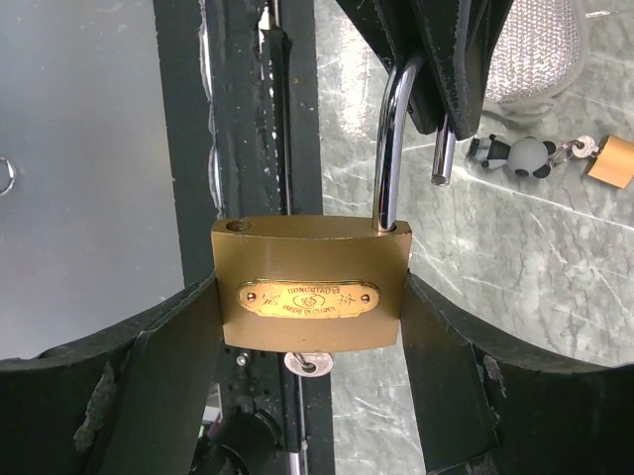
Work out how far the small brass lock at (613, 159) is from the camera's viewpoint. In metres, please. 0.267 metres
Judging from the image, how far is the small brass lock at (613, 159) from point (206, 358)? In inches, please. 11.5 inches
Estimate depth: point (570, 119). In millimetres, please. 281 millimetres
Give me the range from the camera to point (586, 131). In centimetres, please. 27.9 centimetres
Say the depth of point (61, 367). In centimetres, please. 6.0 centimetres
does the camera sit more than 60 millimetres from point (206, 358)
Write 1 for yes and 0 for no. 1
